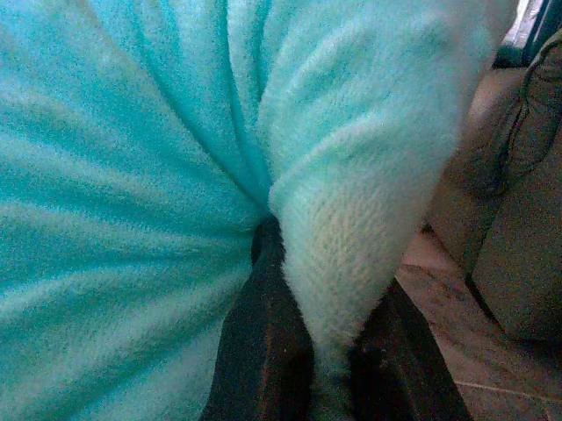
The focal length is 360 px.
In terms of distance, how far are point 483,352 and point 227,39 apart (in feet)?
2.216

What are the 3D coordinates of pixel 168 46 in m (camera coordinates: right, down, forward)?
(-0.027, -0.038, 0.085)

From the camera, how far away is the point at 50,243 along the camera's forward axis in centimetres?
7.9

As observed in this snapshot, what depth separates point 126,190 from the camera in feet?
0.278

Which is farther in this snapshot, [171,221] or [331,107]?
[171,221]

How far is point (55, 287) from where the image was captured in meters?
0.077

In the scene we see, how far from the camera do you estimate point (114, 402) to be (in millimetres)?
76

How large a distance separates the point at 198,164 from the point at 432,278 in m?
0.756

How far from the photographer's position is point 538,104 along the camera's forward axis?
478 mm

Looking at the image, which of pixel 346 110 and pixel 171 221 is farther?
pixel 171 221

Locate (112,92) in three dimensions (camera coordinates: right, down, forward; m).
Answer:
(-0.040, -0.027, 0.084)

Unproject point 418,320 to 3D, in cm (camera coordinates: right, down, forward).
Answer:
(2.5, 2.1, 6.4)

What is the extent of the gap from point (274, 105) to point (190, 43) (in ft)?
0.092

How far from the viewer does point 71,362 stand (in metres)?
0.074

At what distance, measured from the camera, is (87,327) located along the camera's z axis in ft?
0.254

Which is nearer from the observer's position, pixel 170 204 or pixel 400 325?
pixel 400 325

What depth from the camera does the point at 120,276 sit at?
0.271 feet

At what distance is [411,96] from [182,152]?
0.056m

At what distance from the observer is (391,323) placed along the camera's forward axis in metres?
0.061

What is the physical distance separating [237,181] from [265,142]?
1.8 centimetres

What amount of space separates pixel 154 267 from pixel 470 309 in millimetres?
726
